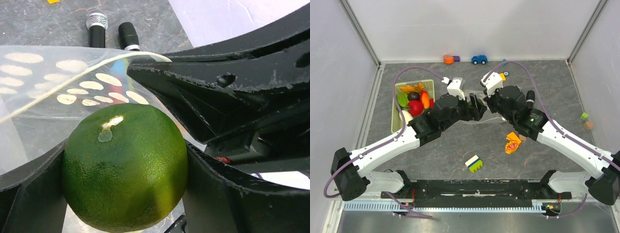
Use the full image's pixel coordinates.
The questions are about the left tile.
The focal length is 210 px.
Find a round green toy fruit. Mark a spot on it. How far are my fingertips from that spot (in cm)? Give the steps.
Where the fingertips would meet: at (125, 143), depth ≈ 14.9 cm
Round green toy fruit: at (125, 167), depth ≈ 9.6 cm
Forward = object depth − fingertip depth = 9.6 − 14.9 = -5.3 cm
Right of the fingertips ≈ 0.1 cm
Down from the fingertips ≈ 0.4 cm
Distance = √(forward² + right² + down²) = √((-5.3)² + 0.1² + 0.4²) = 5.3 cm
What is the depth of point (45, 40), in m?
0.42
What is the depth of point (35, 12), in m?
0.42
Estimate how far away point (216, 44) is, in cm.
12.1
